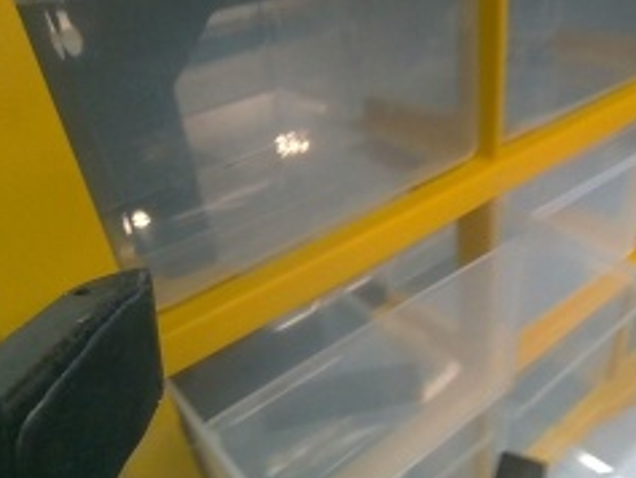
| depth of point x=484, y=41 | 16.5 cm |
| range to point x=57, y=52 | 10.4 cm |
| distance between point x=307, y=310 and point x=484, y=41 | 9.2 cm |
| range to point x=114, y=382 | 8.1 cm |
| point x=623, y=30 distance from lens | 21.0 cm |
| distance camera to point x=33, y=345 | 7.1 cm |
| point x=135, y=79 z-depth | 11.4 cm |
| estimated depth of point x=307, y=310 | 16.2 cm |
